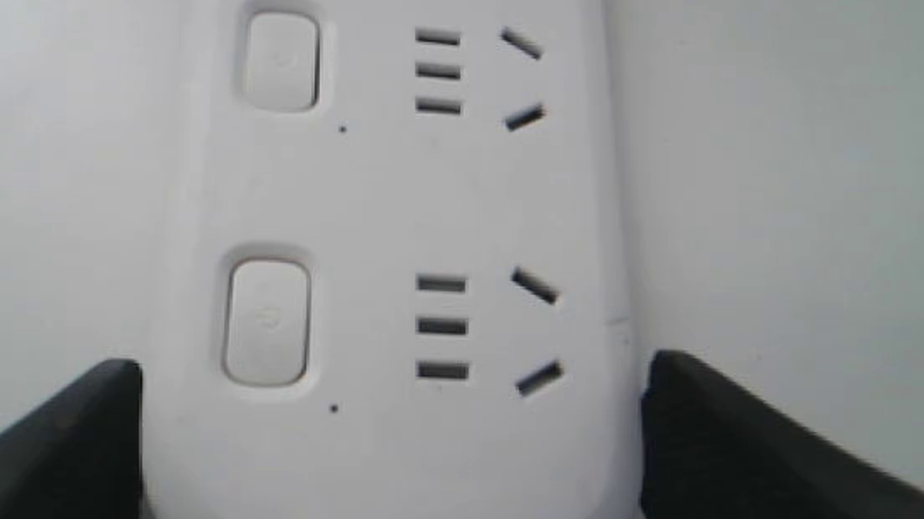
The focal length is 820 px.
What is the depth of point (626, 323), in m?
0.126
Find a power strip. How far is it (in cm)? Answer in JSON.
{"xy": [394, 387], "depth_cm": 11.5}
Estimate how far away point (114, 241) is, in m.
0.144
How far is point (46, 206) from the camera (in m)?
0.144
